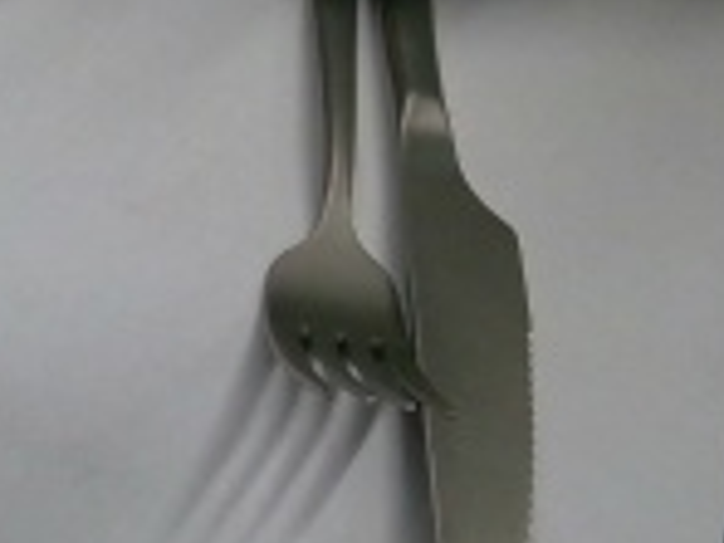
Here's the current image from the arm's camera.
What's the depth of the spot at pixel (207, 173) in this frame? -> 20.3 cm
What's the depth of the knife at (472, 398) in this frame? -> 17.2 cm
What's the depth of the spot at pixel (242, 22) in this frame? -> 24.3 cm
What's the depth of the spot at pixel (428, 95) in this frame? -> 23.2 cm
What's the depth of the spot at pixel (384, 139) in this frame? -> 22.3 cm
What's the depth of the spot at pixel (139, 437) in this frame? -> 15.5 cm
